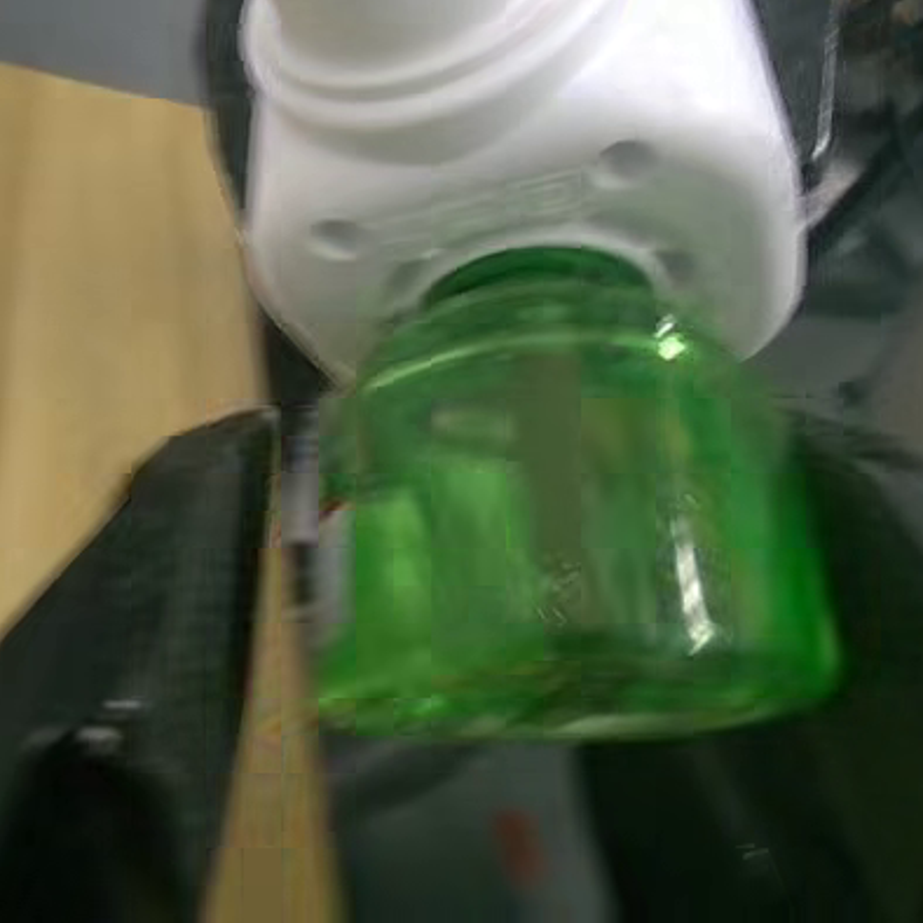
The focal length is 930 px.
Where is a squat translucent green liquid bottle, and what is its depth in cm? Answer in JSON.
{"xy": [586, 514], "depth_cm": 6.8}
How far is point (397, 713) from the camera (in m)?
0.073
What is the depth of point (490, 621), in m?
0.069
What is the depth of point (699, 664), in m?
0.064
